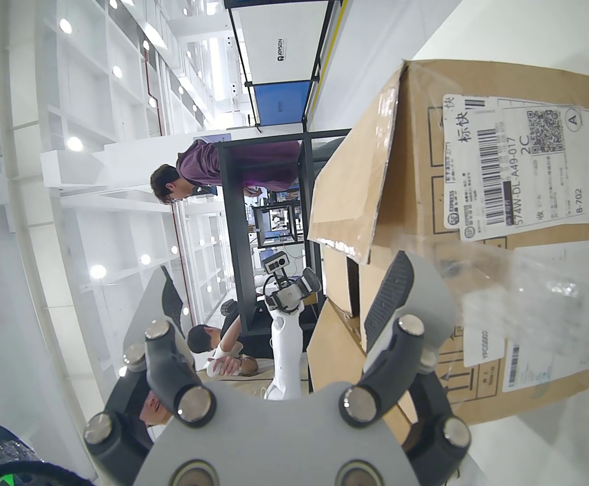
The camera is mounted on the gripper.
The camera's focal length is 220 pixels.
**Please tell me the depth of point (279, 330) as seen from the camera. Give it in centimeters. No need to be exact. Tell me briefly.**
The distance from the camera to point (279, 330) is 63 centimeters.

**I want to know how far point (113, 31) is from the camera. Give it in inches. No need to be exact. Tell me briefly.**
In camera coordinates, point (113, 31) has a depth of 130 inches.

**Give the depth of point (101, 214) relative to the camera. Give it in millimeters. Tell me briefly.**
In this image, the depth of point (101, 214) is roughly 3569 millimeters.

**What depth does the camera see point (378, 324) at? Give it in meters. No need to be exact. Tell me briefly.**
The camera is separated from point (378, 324) by 0.09 meters.

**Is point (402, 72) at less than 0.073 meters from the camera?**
no

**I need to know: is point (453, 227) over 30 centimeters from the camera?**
no

